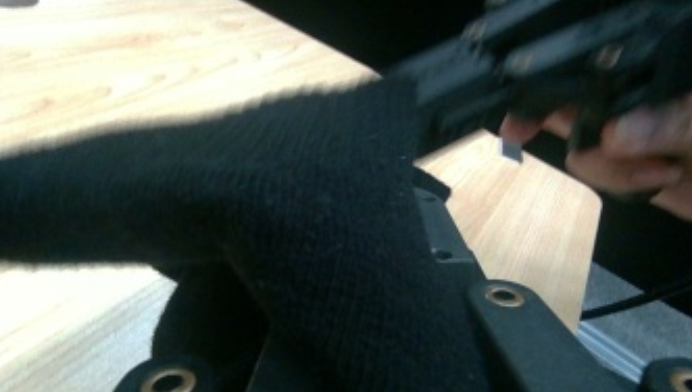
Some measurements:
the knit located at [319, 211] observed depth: 63 millimetres.
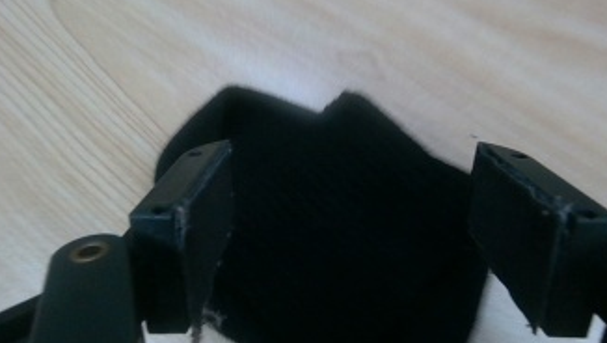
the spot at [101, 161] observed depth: 152 millimetres.
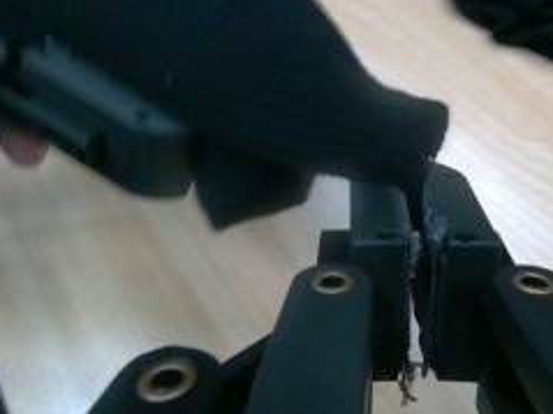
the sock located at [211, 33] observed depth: 89 millimetres.
